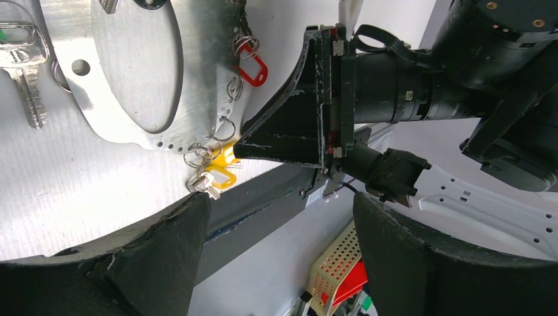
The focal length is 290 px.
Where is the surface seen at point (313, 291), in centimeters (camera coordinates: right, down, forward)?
(8.2, 34.7, 75.7)

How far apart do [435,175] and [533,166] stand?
0.25 metres

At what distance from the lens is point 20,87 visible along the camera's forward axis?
0.14 meters

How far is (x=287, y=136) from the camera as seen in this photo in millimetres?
230

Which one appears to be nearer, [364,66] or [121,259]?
[121,259]

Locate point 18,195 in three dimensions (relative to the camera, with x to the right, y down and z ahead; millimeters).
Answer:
(-143, 19, 153)

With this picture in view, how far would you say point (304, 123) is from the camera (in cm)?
22.2

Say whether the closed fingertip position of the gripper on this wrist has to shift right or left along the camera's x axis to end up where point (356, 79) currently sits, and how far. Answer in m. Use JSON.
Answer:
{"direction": "right", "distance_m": 0.055}

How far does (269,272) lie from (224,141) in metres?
0.32

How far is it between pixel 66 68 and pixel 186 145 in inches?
3.98

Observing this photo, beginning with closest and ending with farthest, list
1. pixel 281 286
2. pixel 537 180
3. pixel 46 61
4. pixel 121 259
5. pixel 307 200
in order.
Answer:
1. pixel 121 259
2. pixel 46 61
3. pixel 537 180
4. pixel 307 200
5. pixel 281 286

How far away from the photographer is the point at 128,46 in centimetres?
16.8

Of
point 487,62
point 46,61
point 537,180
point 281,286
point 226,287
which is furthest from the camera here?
point 281,286

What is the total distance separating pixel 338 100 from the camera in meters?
0.20

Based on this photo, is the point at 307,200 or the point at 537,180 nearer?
the point at 537,180

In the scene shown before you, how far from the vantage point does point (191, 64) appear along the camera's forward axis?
0.21 meters

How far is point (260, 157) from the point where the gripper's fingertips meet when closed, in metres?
0.10

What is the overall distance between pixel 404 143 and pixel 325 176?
35.7 cm

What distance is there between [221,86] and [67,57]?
0.11 metres

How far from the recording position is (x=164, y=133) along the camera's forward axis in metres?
0.21

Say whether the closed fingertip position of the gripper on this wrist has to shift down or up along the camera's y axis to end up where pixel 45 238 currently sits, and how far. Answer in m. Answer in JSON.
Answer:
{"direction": "down", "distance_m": 0.030}

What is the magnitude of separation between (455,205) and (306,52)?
343 millimetres

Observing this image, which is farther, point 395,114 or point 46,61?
point 395,114

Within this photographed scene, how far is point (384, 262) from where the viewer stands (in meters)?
0.10

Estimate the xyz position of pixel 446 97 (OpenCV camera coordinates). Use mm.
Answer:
(115, -45, 200)

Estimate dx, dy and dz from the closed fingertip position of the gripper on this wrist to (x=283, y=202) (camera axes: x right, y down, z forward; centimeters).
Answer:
(0.2, 4.4, 28.2)

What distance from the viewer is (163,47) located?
0.18m
